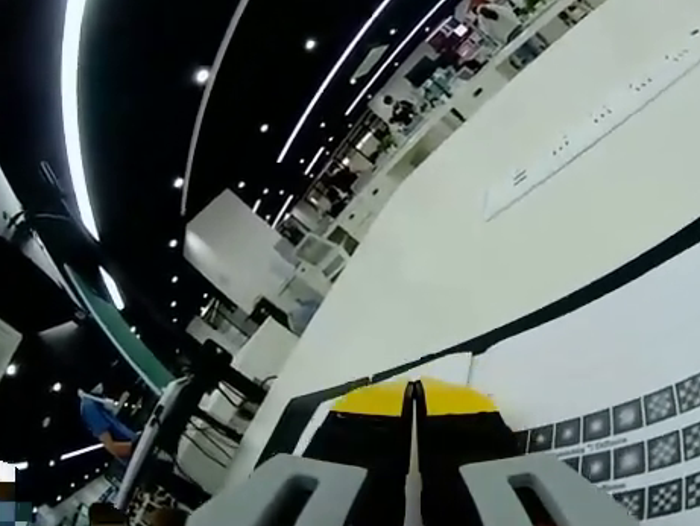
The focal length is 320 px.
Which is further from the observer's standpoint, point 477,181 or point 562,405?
point 477,181

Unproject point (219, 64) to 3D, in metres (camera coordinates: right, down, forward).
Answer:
(-1.308, -1.777, 2.403)

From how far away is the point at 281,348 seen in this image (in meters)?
1.88

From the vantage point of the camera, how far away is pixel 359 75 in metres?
5.12

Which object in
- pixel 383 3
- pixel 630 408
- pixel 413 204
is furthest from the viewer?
pixel 383 3

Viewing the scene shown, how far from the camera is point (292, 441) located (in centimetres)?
26.2

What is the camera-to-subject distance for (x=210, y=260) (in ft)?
14.35

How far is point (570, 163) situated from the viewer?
0.17 m

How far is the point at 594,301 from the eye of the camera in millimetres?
84

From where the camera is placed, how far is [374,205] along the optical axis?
102.83 inches

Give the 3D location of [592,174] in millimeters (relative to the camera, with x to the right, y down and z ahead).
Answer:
(135, -49, 137)

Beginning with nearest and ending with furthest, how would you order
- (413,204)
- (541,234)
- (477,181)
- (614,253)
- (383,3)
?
(614,253)
(541,234)
(477,181)
(413,204)
(383,3)

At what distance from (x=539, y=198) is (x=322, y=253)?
123.04 inches

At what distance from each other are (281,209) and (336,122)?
5.614 feet

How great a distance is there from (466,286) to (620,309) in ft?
0.39

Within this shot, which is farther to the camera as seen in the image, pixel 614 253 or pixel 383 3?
pixel 383 3

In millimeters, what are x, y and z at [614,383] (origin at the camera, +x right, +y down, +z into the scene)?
(68, 35, 60)

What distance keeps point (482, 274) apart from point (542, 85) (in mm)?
361

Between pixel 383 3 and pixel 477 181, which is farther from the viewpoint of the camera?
pixel 383 3

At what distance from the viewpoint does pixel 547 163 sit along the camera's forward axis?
19.6 centimetres

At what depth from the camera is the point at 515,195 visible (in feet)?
0.69

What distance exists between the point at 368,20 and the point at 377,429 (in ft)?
17.13

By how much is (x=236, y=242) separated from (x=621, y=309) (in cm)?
470.2
